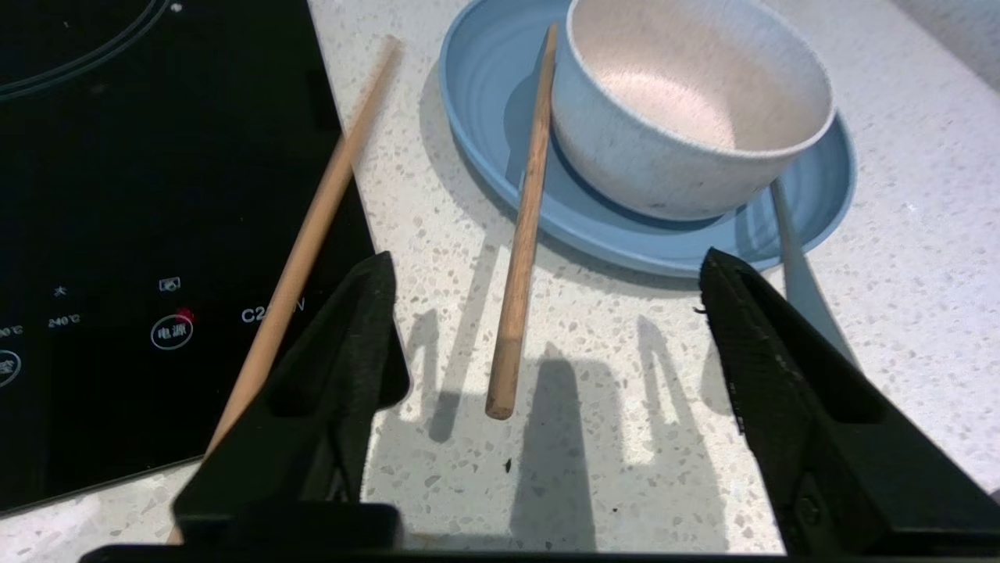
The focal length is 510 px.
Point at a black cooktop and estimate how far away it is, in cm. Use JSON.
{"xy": [172, 127], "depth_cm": 21.7}
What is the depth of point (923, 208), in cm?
27.4
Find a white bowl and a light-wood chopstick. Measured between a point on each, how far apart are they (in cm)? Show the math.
White bowl: pixel (692, 92), depth ≈ 25.8 cm
Light-wood chopstick: pixel (258, 362), depth ≈ 16.6 cm
Difference in the image plane ≈ 21.7 cm
Depth difference = 25.8 - 16.6 = 9.2 cm
Straight-line distance = √(difference in the image plane² + depth difference²) = √(21.7² + 9.2²) = 23.6 cm
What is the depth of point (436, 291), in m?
0.201
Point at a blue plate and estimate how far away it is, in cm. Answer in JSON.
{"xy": [491, 51], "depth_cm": 26.4}
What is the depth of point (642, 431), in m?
0.184
